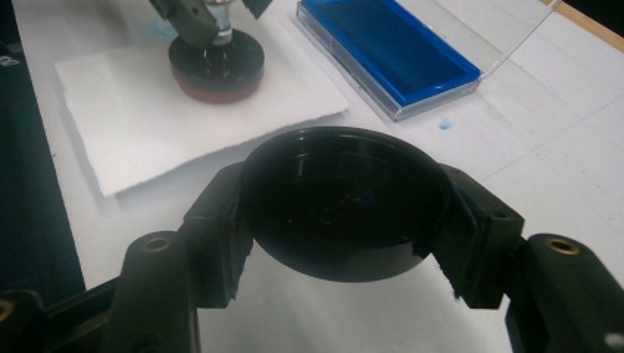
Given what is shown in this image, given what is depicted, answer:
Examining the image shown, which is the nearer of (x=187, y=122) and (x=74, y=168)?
(x=74, y=168)

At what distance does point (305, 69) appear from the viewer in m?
0.238

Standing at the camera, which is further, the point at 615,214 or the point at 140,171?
the point at 615,214

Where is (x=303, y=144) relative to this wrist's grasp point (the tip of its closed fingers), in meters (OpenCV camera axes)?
(-0.011, -0.017, -0.001)

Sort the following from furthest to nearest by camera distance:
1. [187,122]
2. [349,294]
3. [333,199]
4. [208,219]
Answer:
[187,122], [349,294], [333,199], [208,219]

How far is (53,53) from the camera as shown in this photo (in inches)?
8.23

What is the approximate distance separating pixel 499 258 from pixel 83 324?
0.290 feet

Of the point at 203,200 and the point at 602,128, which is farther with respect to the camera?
the point at 602,128

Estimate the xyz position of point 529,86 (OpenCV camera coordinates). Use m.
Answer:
(0.186, -0.077, 0.272)

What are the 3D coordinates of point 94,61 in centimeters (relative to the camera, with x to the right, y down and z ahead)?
(-14.4, -7.6, 21.1)

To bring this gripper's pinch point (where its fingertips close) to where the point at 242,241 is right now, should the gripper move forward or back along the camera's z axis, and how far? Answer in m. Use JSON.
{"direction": "back", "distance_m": 0.028}

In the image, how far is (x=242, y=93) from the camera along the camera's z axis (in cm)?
19.3

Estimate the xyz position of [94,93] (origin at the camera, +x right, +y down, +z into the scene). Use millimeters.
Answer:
(-133, -51, 195)

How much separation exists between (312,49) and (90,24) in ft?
0.537

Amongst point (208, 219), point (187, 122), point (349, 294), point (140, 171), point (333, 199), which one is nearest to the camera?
point (208, 219)

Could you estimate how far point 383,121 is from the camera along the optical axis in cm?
21.9

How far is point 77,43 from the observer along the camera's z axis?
218 millimetres

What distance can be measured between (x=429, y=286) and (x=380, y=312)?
0.097 feet

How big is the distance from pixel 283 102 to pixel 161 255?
6.48 inches

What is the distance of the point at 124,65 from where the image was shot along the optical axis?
212 millimetres

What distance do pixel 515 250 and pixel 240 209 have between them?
0.215 ft

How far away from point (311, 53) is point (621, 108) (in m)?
0.271

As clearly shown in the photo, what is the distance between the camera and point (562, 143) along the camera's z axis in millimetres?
235

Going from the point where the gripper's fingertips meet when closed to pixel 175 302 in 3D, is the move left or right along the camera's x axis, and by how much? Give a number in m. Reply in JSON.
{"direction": "left", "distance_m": 0.031}

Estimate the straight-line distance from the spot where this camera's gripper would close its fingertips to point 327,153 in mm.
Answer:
15

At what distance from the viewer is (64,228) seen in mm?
147

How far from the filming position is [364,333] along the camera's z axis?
14.1 centimetres
